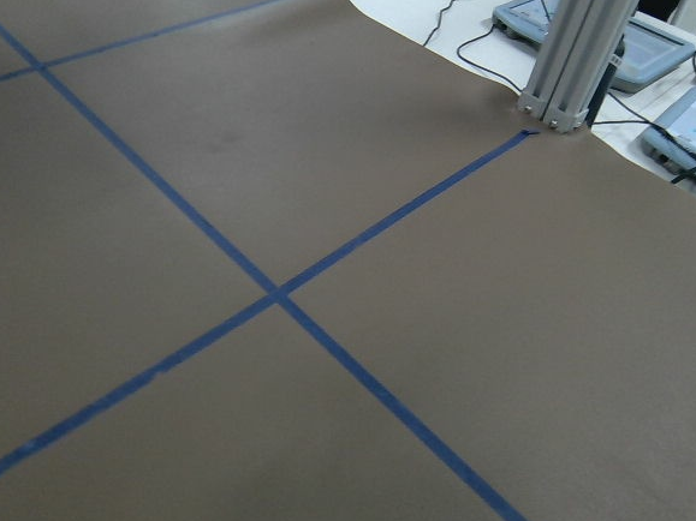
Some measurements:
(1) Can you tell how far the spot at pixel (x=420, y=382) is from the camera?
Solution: 38.0 cm
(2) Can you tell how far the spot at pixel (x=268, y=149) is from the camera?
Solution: 53.4 cm
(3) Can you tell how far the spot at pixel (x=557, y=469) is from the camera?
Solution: 34.9 cm
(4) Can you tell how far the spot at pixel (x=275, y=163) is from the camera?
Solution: 52.1 cm
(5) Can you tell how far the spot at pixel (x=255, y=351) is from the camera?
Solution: 38.2 cm
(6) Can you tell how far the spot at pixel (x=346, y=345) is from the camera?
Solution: 39.3 cm
